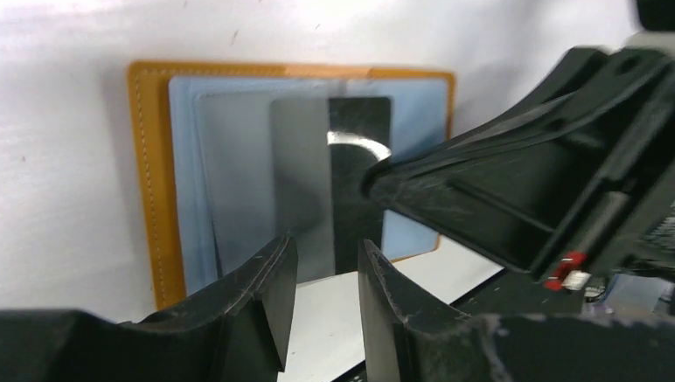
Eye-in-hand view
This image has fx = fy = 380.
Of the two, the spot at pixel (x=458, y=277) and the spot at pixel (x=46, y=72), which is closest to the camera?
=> the spot at pixel (x=46, y=72)
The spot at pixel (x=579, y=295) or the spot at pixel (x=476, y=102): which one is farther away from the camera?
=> the spot at pixel (x=579, y=295)
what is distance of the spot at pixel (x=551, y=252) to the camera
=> 16.1 cm
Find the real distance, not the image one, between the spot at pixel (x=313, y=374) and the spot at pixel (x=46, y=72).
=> 18.8 cm
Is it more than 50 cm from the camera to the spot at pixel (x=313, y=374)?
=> no
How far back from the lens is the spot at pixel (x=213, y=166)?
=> 14.5 cm
